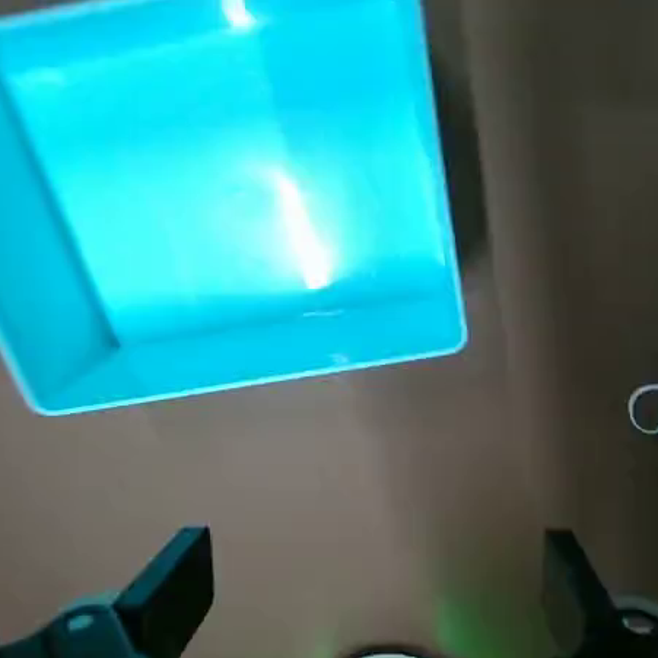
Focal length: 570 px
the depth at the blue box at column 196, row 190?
17.4in
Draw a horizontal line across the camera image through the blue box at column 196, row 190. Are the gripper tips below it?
Yes
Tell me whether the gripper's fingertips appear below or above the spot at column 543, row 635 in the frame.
Above
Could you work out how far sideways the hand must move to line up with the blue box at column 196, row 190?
Left by 6.5in
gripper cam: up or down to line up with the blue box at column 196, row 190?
Up
